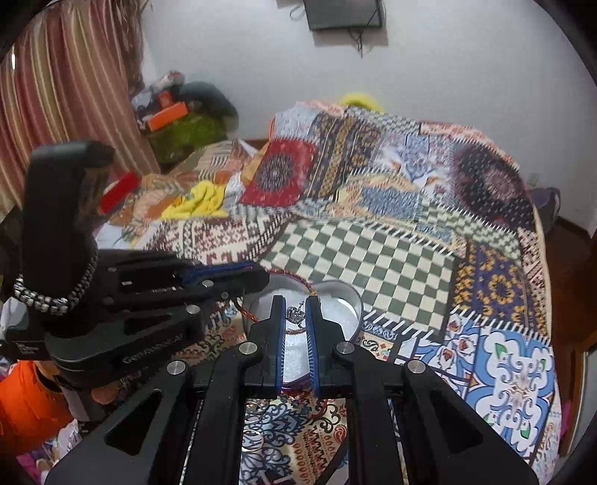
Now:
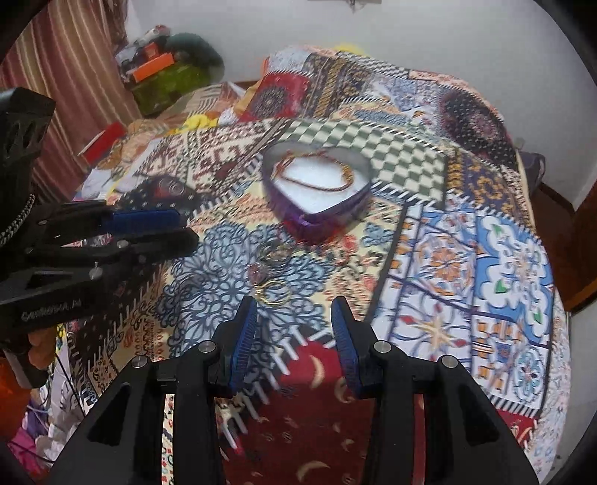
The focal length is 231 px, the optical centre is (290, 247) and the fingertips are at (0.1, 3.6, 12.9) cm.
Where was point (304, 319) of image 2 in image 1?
[272, 465]
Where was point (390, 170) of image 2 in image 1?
[388, 294]
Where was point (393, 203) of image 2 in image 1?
[384, 340]
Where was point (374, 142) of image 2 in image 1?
[375, 252]
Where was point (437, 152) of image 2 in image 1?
[446, 255]
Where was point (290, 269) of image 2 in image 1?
[266, 417]
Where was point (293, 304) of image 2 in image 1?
[264, 452]
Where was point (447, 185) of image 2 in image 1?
[452, 302]
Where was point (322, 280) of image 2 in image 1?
[293, 433]
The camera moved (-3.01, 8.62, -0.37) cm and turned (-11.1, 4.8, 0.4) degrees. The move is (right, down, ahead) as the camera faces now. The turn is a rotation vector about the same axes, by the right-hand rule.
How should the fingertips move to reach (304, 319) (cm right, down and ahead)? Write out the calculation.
Same point in image 1: (272, 465)
Lens distortion: too large to triangulate
Depth by eye ~ 13.5 cm
Right of the camera ~ 0.8 cm
Down from the camera ~ 4.4 cm
From the fingertips = (right, down, depth) - fingertips = (0.8, 4.4, 13.5) - (0.1, 3.6, 12.9) = (0.7, 0.8, 0.6) cm
Between the fingers? yes
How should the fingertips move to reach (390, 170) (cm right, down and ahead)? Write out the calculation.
Same point in image 1: (388, 294)
Lens distortion: too large to triangulate
Depth by eye ~ 22.4 cm
Right of the camera ~ 10.8 cm
Down from the camera ~ -8.3 cm
From the fingertips = (right, down, depth) - fingertips = (10.8, -8.3, 22.4) - (0.1, 3.6, 12.9) = (10.7, -11.9, 9.5) cm
Between the fingers? no
